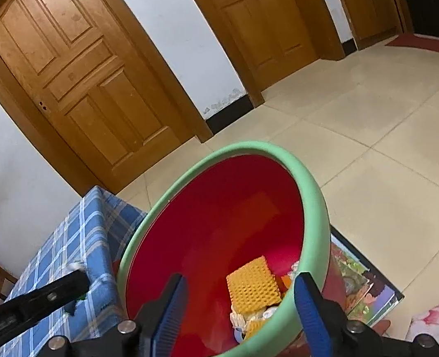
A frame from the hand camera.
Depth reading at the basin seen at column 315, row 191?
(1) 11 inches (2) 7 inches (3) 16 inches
(2) 7 inches

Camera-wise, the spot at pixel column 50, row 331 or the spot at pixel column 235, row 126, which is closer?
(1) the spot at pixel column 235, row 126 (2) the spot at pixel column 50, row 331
(2) the spot at pixel column 50, row 331

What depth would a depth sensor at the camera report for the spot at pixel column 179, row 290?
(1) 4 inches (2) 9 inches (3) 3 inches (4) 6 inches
(1) 4 inches

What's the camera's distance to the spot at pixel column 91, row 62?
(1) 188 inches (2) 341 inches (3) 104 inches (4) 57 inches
(4) 57 inches

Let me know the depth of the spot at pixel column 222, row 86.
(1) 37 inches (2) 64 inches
(2) 64 inches

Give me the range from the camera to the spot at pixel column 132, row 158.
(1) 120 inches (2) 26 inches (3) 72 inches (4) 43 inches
(3) 72 inches

